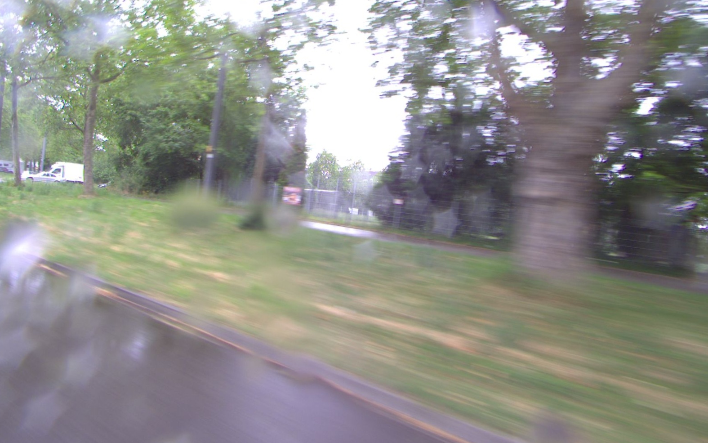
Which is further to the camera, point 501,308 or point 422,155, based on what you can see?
point 422,155

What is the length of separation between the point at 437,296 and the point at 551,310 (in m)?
1.50

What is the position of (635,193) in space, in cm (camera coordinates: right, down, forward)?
(833, -81, 1347)

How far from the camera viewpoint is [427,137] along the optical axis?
17584 mm

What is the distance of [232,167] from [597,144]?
21.8m

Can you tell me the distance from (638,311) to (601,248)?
29.8 feet

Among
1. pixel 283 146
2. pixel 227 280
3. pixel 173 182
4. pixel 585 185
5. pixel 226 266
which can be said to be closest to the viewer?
pixel 585 185

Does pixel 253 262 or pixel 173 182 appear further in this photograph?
pixel 173 182

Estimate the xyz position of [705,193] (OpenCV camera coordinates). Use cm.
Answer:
(1323, -104, 1727)

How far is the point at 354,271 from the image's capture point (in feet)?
26.0

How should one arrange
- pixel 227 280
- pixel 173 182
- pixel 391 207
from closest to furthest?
pixel 227 280 < pixel 391 207 < pixel 173 182

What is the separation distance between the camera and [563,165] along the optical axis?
19.6 feet

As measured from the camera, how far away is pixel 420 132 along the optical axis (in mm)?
17287

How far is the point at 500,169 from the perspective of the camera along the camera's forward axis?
17.5 metres

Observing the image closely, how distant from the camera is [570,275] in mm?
6004

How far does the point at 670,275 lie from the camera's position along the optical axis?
1302cm

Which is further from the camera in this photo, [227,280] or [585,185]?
[227,280]

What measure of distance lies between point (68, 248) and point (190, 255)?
7.43 feet

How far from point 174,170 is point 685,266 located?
27.9m

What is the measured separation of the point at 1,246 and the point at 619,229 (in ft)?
53.5

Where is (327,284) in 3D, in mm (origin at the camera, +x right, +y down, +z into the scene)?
(-441, 974, 7084)

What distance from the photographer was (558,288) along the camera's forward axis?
19.4 ft

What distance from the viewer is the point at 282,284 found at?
22.6 feet
